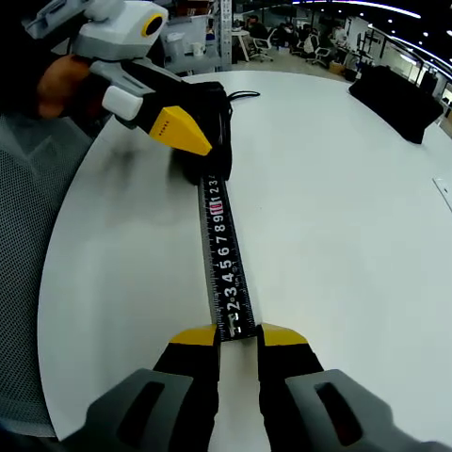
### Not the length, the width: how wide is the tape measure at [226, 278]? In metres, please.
0.024 m

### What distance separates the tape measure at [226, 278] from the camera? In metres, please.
0.129 m

